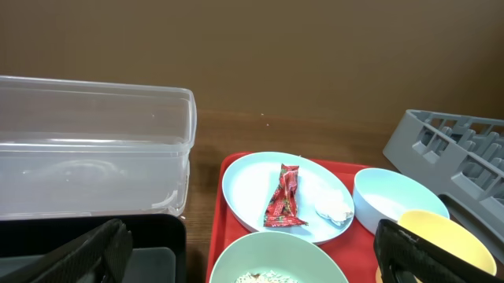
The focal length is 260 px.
How big is the gap between the gripper tips and the bowl located at column 389, row 193 (inches)?
about 14.2in
